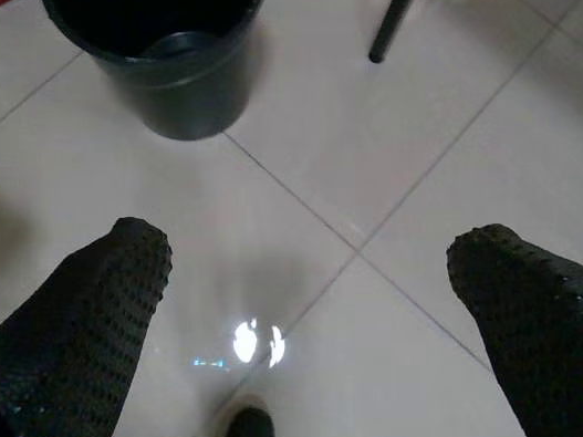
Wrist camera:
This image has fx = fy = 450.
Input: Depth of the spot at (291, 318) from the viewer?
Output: Roughly 67.6 centimeters.
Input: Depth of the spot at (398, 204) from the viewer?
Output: Roughly 74.0 centimeters.
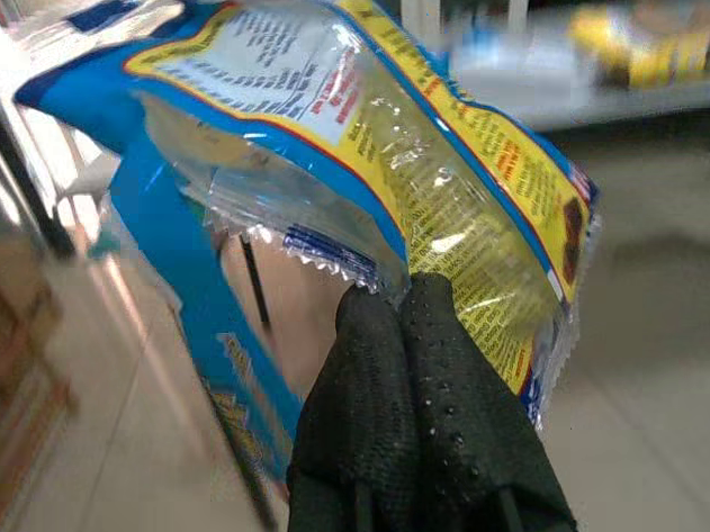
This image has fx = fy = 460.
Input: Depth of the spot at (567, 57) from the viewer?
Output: Roughly 51.5 centimeters.
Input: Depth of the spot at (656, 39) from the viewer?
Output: Roughly 49.2 centimeters.
